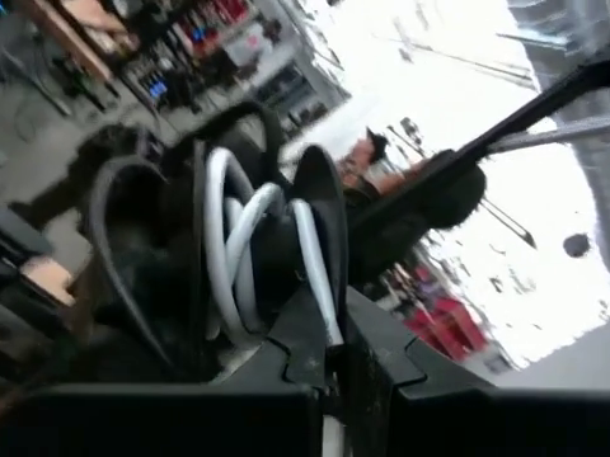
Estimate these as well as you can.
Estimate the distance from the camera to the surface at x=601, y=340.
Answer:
9.3 feet
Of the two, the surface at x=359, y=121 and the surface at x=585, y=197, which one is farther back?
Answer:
the surface at x=359, y=121
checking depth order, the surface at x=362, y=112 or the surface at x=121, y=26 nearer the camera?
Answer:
the surface at x=121, y=26
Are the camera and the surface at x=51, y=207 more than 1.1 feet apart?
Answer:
yes
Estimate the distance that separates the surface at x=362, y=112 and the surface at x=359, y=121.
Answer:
0.4 feet
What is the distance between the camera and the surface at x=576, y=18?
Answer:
7.5 feet
